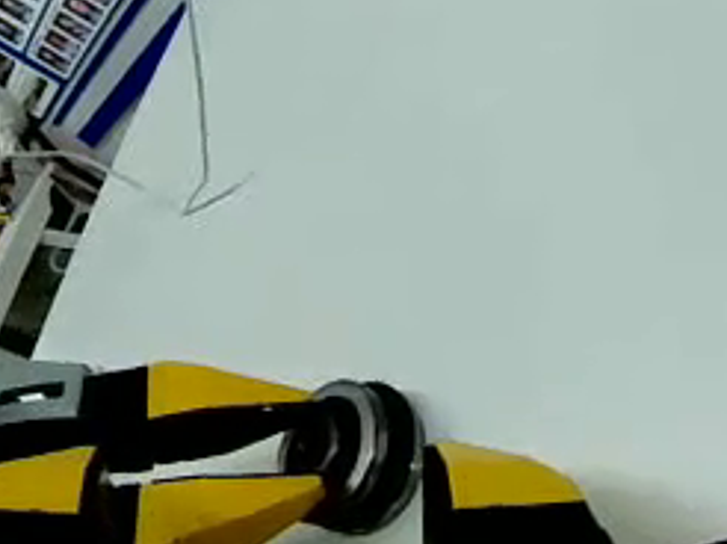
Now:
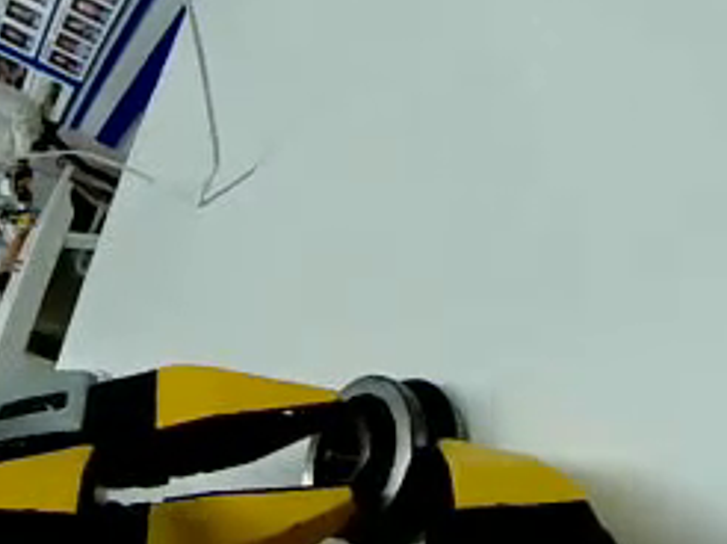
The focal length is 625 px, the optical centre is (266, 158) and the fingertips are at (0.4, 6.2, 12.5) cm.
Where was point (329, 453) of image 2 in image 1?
[301, 446]
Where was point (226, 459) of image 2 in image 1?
[209, 448]
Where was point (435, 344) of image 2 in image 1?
[398, 354]
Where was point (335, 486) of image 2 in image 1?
[306, 474]
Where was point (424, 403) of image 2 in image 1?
[386, 405]
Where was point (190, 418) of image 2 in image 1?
[179, 410]
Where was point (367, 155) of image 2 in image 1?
[348, 183]
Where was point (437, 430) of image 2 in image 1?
[398, 430]
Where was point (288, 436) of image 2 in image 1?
[265, 429]
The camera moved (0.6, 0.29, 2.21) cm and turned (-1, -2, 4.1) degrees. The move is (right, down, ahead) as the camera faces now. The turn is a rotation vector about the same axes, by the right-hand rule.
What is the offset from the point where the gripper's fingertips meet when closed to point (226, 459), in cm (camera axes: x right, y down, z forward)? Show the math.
In image 1: (209, 448)
Lens distortion: large, but it has little effect on this depth
Corrected for the turn = (209, 448) rotated by (1, 2, -4.1) degrees = (252, 437)
Disparity in x = 252 − 226 = 26 px
Pixels from centre = 252 − 266 = -14 px
Depth = (focal length × move right − pixels from centre × move ahead) ÷ disparity = (625 × 0.6 − (-14) × 2.21) ÷ 26 = (375 − (-30.94)) ÷ 26 = 405.94 ÷ 26 = 15.6 cm
Right of the camera ≈ -1.1 cm
Down from the camera ≈ 8.2 cm
Offset = (right, down, depth) − fingertips = (-1.1, 8.2, 15.6) − (0.4, 6.2, 12.5) = (-1.5, 2.0, 3.1) cm
Between the fingers? no
